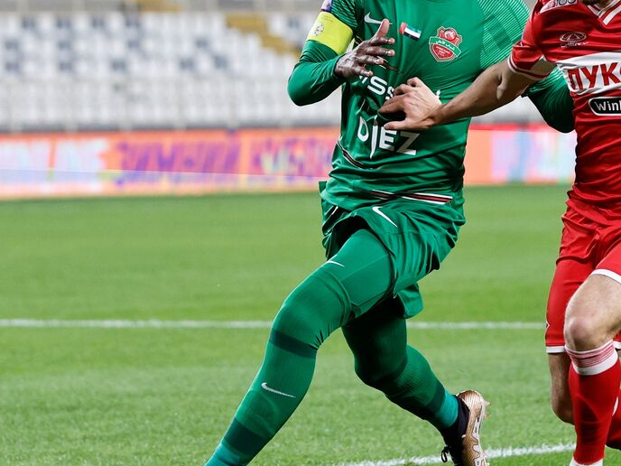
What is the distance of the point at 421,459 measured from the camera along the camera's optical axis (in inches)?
489

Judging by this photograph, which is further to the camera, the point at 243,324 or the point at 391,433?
the point at 243,324

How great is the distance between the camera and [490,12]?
11.0 meters

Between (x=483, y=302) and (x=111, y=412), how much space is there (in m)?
8.82

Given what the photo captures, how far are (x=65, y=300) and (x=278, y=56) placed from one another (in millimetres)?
34985

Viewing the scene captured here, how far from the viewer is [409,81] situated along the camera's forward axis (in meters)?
10.3

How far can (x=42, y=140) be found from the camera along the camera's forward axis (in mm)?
48140

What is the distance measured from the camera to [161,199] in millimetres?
45710

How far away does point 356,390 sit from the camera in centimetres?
1593

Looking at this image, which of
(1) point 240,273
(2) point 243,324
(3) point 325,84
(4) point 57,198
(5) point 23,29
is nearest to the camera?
(3) point 325,84

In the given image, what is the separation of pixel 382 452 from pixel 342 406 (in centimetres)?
230

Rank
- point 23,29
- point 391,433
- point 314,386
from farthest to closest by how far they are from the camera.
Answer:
point 23,29, point 314,386, point 391,433

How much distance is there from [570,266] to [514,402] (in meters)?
4.96

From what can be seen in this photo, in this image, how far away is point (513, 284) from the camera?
82.4 ft

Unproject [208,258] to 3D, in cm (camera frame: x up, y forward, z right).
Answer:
(-23, 2932, -89)

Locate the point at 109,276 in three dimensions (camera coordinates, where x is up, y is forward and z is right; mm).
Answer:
(-350, 26658, -1604)

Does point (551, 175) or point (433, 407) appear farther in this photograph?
point (551, 175)

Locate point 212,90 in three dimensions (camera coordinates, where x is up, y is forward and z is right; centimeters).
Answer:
(217, 5078, -149)

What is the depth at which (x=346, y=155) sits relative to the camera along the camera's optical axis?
10.7 meters

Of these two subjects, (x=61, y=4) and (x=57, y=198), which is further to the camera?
(x=61, y=4)

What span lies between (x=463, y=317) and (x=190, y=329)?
1978 millimetres

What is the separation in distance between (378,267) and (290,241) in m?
22.1

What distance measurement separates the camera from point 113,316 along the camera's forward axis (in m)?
21.8
